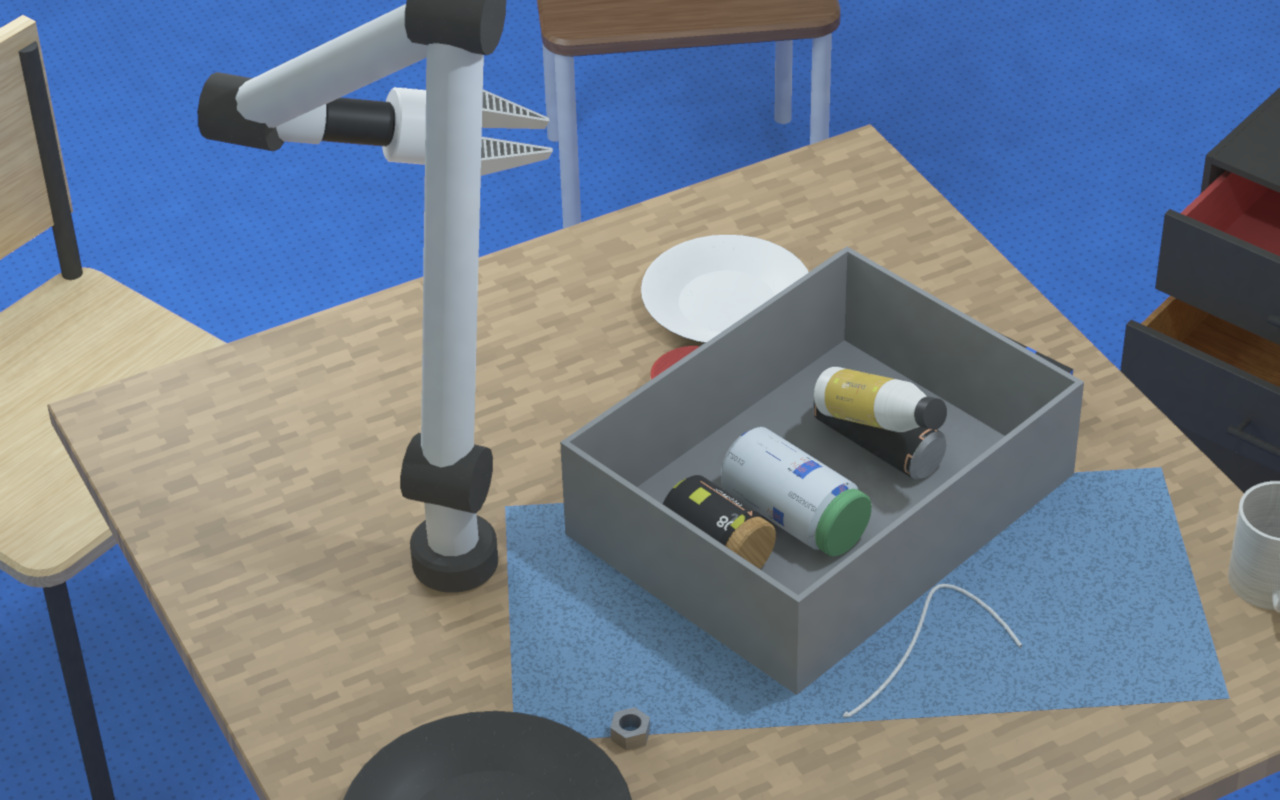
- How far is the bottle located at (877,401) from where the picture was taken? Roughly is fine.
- In this image, the depth of the bottle located at (877,401) is roughly 264 centimetres.
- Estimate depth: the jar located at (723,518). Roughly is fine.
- From where the picture was taken, the jar located at (723,518) is about 260 centimetres away.
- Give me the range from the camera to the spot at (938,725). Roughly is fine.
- From where the picture was taken, the spot at (938,725) is about 249 centimetres away.
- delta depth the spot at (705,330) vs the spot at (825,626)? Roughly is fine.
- The camera's distance to the spot at (705,330) is greater than its distance to the spot at (825,626) by 40 centimetres.
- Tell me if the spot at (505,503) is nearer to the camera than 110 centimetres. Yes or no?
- no
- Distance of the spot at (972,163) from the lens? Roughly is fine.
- The spot at (972,163) has a depth from the camera of 457 centimetres.
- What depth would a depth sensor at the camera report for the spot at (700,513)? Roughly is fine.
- The z-distance from the camera to the spot at (700,513) is 261 centimetres.
